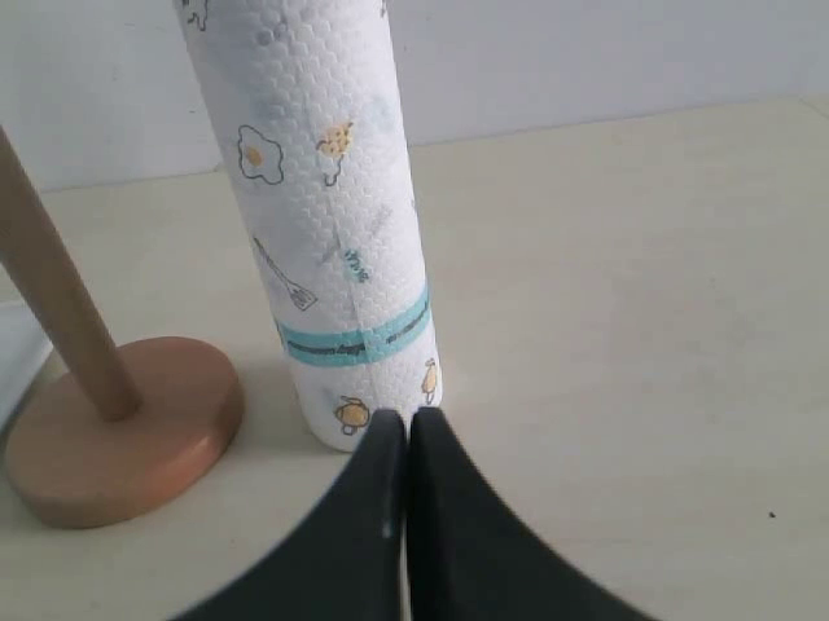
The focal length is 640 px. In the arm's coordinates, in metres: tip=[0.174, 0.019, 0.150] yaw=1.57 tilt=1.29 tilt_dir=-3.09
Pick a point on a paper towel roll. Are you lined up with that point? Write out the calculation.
Paper towel roll: pixel (298, 78)
Where the gripper would land if lowered vertically: below the image
Gap right in the image ~ -0.037 m
Gap up in the image ~ 0.158 m
Image right, in the arm's axes = (cos(yaw), sin(yaw)) = (cos(1.57), sin(1.57)) = (0.001, 1.000)
Image up, in the arm's axes = (-sin(yaw), cos(yaw)) = (-1.000, 0.001)
Move = gap right * image right + gap up * image up = -0.037 * (0.001, 1.000) + 0.158 * (-1.000, 0.001) = (-0.158, -0.037) m
New position = tip + move = (0.174, 0.019) + (-0.158, -0.037) = (0.016, -0.018) m
Distance to move = sqrt((-0.158)**2 + (-0.037)**2) = 0.162 m
Lined up (within 0.02 m)? 0.162 >= 0.02, so no
